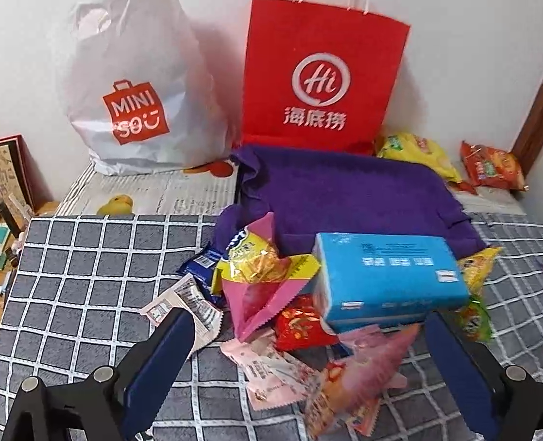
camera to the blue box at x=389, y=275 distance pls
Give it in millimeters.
262 millimeters
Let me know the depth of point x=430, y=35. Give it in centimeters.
42.4 centimeters
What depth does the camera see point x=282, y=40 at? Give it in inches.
14.3 inches
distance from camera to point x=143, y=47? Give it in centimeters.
30.6 centimeters
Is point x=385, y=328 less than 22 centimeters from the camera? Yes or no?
No
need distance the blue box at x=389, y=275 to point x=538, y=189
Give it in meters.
0.640 meters
